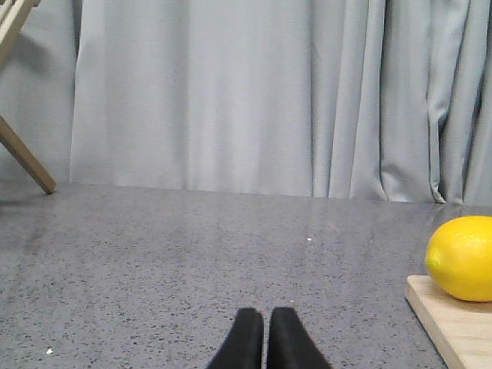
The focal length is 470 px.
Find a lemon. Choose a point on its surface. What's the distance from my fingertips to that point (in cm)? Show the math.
Where the fingertips would meet: pixel (265, 340), depth ≈ 11.6 cm
Lemon: pixel (482, 257), depth ≈ 33.3 cm
Forward = object depth − fingertip depth = 33.3 − 11.6 = 21.7 cm
Right of the fingertips ≈ 15.2 cm
Down from the fingertips ≈ 0.2 cm
Straight-line distance = √(forward² + right² + down²) = √(21.7² + 15.2² + 0.2²) = 26.5 cm
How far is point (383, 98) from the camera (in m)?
0.698
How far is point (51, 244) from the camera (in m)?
0.486
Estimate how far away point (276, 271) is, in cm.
44.9
